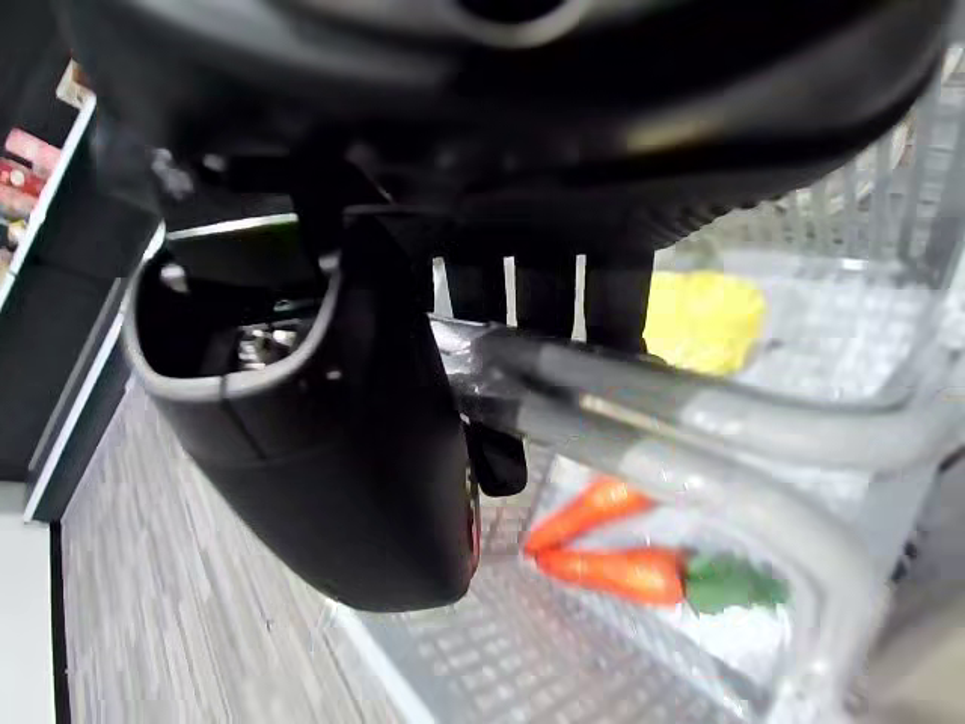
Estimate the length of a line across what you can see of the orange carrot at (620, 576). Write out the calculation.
Physical size ≈ 9.4 cm
Opposite edges: (552, 576), (682, 576)
Size in pixels = 682 − 552 = 130 px
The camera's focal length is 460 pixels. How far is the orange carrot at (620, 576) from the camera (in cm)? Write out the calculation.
Distance = focal length × physical size ÷ size in pixels = 460 × 9.4 ÷ 130 = 33.3 cm
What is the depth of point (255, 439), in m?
0.054
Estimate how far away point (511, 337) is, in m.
0.101
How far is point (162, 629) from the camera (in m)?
1.312
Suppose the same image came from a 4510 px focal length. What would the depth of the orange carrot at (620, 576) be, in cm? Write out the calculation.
Distance = focal length × physical size ÷ size in pixels = 4510 × 9.4 ÷ 130 = 326.1 cm
